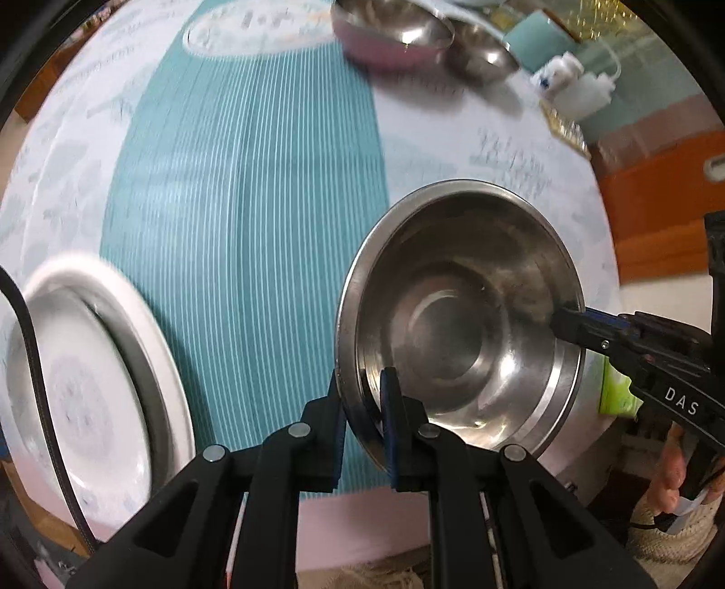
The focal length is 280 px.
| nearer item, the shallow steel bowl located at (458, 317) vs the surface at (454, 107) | The shallow steel bowl located at (458, 317) |
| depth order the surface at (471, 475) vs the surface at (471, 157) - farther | The surface at (471, 157) |
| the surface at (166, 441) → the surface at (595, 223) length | 0.51 m |
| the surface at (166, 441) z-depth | 0.13 m |
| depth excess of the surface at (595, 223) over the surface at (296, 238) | 0.10 m |
